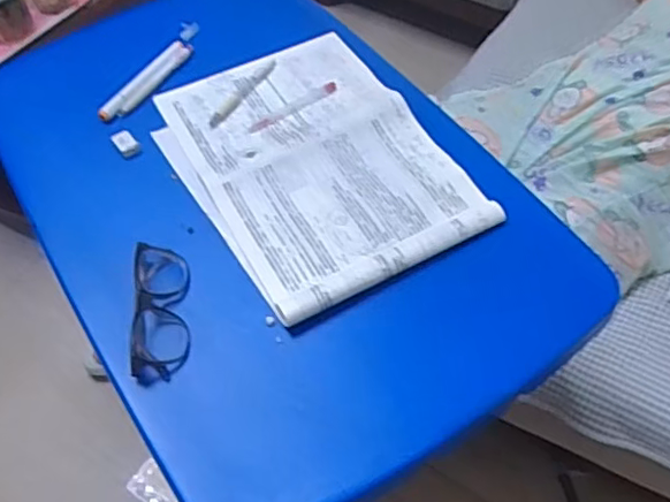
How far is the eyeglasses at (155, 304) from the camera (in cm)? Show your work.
Endpoints: (148, 244), (148, 386)
Physical size ≈ 13.8 cm
Apparent size = 386 − 244 = 142 px
Focal length ≈ 680 px
Distance = focal length × physical size / apparent size = 680 × 13.8 / 142 = 66.1 cm
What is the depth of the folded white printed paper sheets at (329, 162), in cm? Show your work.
Endpoints: (154, 98), (505, 218)
Physical size ≈ 42.4 cm
Apparent size = √((505 − 154)² + (218 − 98)²) = 371 px
Distance = focal length × physical size / apparent size = 680 × 42.4 / 371 = 77.7 cm
